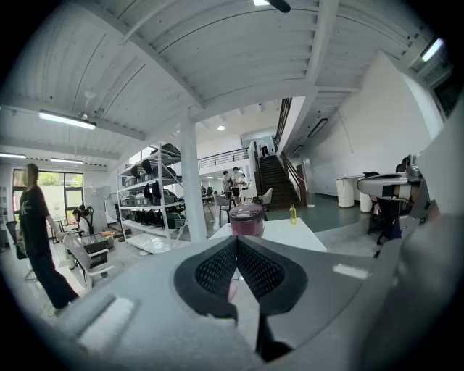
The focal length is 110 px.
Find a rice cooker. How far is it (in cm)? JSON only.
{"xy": [246, 219], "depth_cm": 66.4}
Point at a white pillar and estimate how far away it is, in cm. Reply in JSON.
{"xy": [191, 181], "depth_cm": 180.4}
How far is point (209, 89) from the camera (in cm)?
152.2
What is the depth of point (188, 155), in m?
1.830
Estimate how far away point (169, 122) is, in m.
2.097
